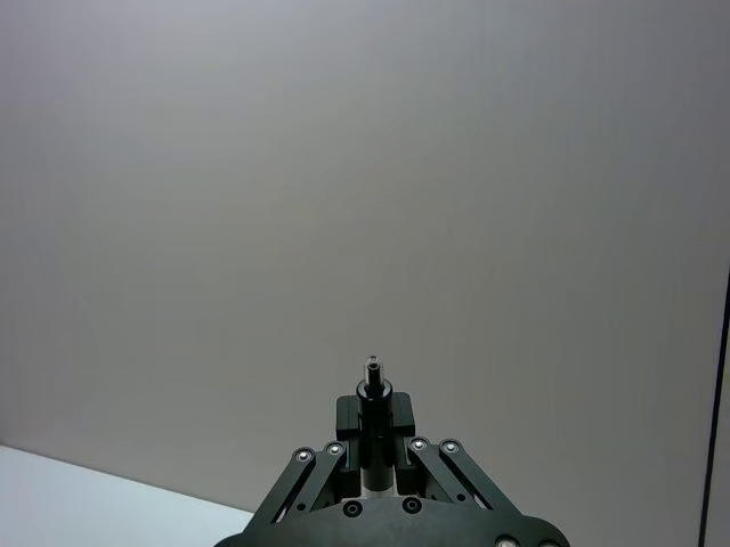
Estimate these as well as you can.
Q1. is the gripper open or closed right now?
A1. it's closed around a dark cylindrical thing.

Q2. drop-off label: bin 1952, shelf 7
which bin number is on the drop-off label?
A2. the label says bin 1952.

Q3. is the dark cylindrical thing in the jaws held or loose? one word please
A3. held

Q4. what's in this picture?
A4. a black robot gripper holding a dark cylindrical thing with a metallic tip, in front of a plain grey surface with a white area at the lower left.

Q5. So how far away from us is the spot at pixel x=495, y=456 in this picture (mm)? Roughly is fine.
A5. Around 447 mm.

